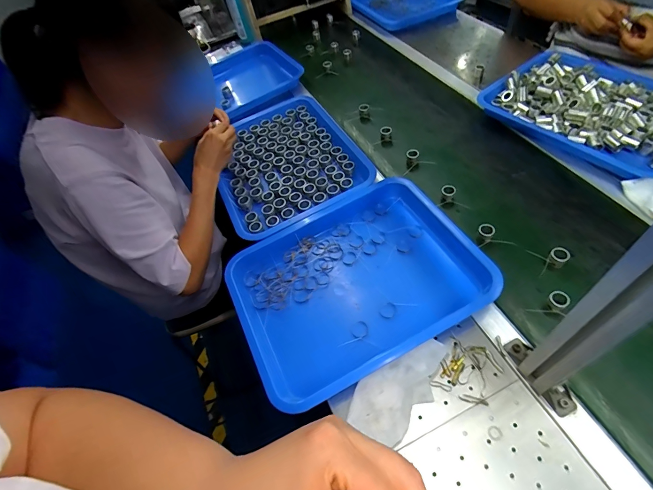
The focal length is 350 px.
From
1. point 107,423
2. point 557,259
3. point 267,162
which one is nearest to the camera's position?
point 107,423

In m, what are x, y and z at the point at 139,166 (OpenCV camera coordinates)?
(-0.360, -0.151, 0.671)

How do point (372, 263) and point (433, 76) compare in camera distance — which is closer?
point (372, 263)

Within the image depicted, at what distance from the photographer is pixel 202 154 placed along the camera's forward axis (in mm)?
623

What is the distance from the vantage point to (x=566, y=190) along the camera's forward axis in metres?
0.638

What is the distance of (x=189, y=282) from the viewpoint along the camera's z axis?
0.608 meters

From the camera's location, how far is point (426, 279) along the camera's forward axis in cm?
54.6

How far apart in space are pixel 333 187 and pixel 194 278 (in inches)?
12.12

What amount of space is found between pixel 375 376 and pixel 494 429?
15.8 centimetres

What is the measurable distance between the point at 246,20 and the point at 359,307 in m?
0.984

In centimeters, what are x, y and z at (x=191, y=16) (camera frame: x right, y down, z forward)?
(-51.0, -86.1, 131.8)

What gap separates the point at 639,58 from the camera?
2.490ft

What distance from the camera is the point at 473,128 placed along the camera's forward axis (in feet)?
2.491

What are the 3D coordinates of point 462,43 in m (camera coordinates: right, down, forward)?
(0.365, -0.539, 0.926)

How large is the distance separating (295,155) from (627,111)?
651 mm

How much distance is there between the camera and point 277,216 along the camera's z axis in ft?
2.146

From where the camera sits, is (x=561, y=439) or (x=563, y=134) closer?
(x=561, y=439)

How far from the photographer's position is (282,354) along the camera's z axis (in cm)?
53.9

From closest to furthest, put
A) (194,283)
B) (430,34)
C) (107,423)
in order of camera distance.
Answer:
(107,423) < (194,283) < (430,34)

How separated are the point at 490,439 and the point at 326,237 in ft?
1.280

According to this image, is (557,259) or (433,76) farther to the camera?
(433,76)

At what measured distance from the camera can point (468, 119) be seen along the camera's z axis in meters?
0.784

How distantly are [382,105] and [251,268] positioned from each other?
51.9 centimetres
